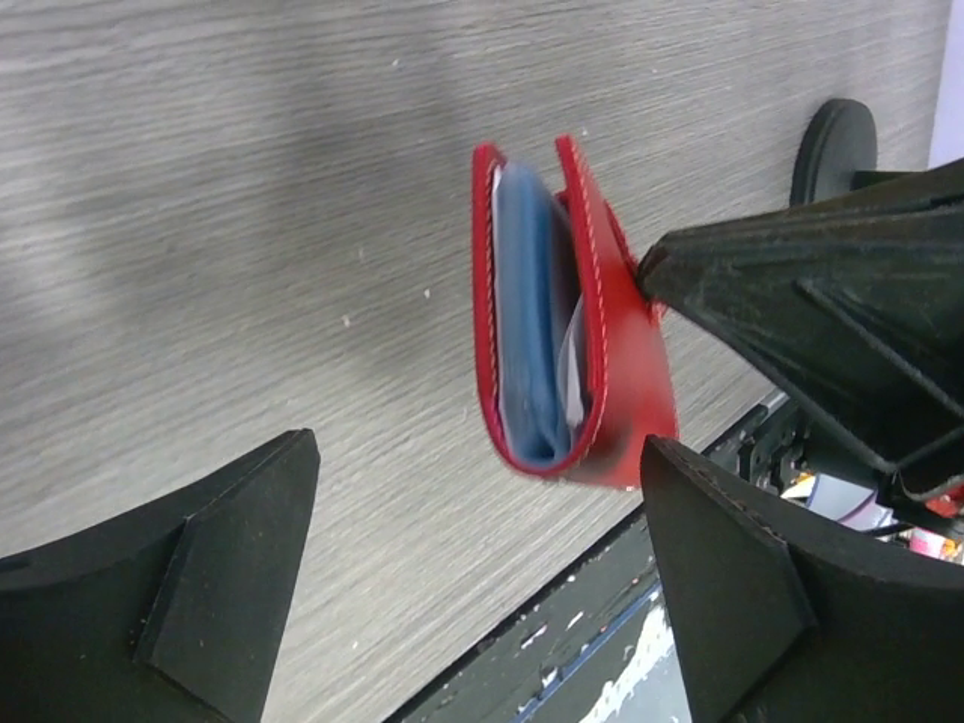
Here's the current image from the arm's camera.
The card holder at (570, 347) is at a depth of 13.1 cm.
The distance separating the small red wallet at (631, 413) from the fingertips is 3.6 cm.
With respect to the gripper tips, the lateral displacement of the card holder at (570, 347) is 2.0 cm to the right.
